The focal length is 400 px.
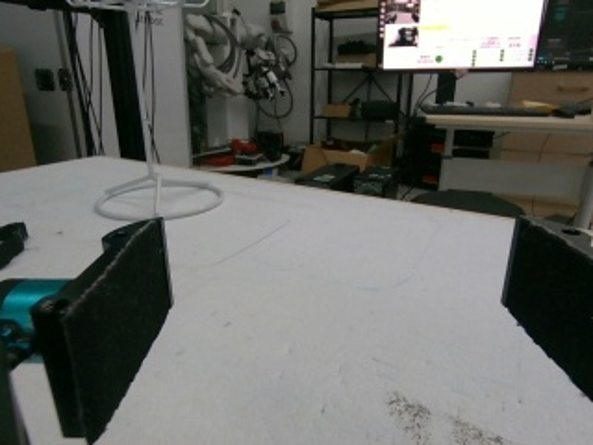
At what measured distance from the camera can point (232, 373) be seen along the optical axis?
0.634 feet

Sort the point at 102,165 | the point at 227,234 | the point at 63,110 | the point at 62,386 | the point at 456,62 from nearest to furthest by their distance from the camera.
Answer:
the point at 62,386 → the point at 227,234 → the point at 102,165 → the point at 456,62 → the point at 63,110

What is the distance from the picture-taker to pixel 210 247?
0.332 m

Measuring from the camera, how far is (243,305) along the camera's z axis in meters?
0.251

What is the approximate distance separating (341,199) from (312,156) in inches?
87.06

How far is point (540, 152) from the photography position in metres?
2.236

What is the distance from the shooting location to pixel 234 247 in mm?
332

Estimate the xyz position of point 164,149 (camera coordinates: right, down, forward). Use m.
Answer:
(-0.756, -0.418, 2.291)

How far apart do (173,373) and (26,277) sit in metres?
0.162

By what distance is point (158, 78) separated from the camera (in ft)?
7.123

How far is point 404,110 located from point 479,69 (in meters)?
1.529

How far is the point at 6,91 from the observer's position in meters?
1.591

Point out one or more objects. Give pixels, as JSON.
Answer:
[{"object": "white wire rack", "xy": [158, 197]}]

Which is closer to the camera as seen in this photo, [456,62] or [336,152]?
[456,62]

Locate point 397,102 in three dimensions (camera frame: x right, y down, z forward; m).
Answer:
(0.726, -0.861, 2.898)

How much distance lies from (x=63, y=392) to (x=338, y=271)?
24.0cm

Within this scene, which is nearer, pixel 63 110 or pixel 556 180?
pixel 556 180

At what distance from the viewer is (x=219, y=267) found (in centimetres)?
29.8
